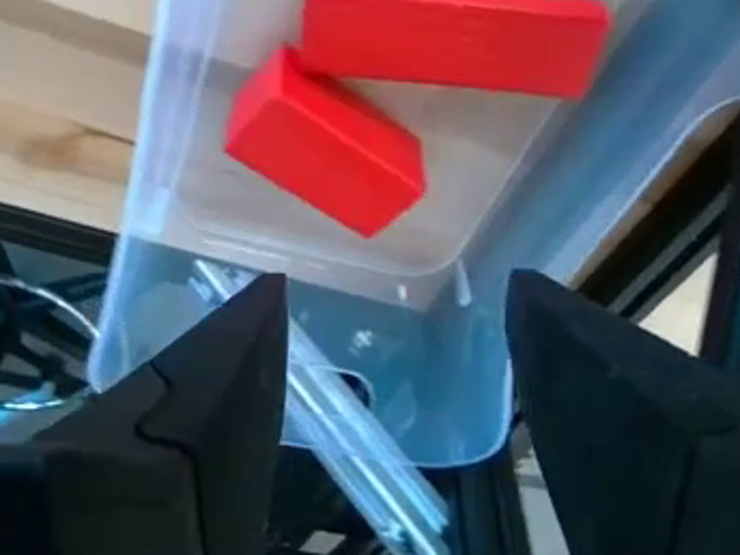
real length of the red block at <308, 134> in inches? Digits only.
2.6
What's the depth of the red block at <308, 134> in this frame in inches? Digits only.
8.3
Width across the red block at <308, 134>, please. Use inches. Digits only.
1.4
